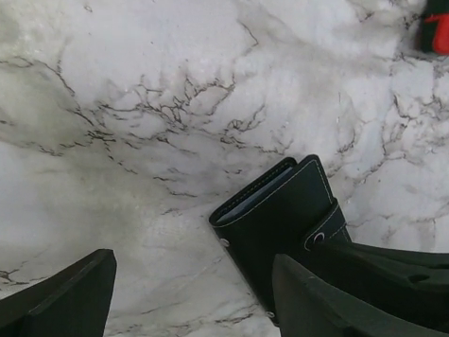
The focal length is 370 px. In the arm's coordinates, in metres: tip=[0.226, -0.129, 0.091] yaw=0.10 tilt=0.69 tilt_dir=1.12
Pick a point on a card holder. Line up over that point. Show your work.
Card holder: at (288, 211)
Going straight down, the gripper lands at: (141, 212)
Gap right in the image ~ 0.090 m
Gap up in the image ~ -0.005 m
Image right, in the arm's axes = (cos(yaw), sin(yaw)) = (cos(0.10), sin(0.10)) = (0.995, 0.100)
Image up, in the arm's axes = (-sin(yaw), cos(yaw)) = (-0.100, 0.995)
Move = gap right * image right + gap up * image up = 0.090 * (0.995, 0.100) + (-0.005) * (-0.100, 0.995) = (0.090, 0.004) m
Goal = tip + move = (0.226, -0.129) + (0.090, 0.004) = (0.316, -0.125) m
Length of the move = sqrt(0.090**2 + 0.004**2) = 0.090 m
Lined up already (within 0.02 m)? 0.090 >= 0.02, so no
